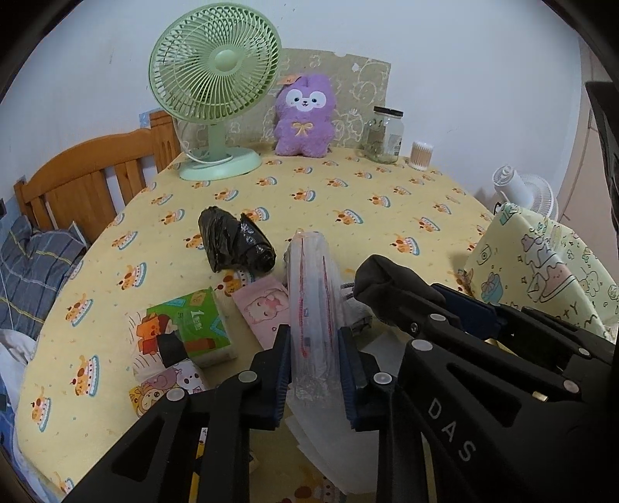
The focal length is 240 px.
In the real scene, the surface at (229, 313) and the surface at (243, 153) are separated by 0.385 m, point to point.
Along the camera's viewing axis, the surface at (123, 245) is 0.229 m out.
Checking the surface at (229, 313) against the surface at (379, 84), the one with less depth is the surface at (229, 313).
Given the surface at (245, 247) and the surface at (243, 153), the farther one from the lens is the surface at (243, 153).
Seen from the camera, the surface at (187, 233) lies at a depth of 0.254 m.
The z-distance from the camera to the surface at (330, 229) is 0.274 m.
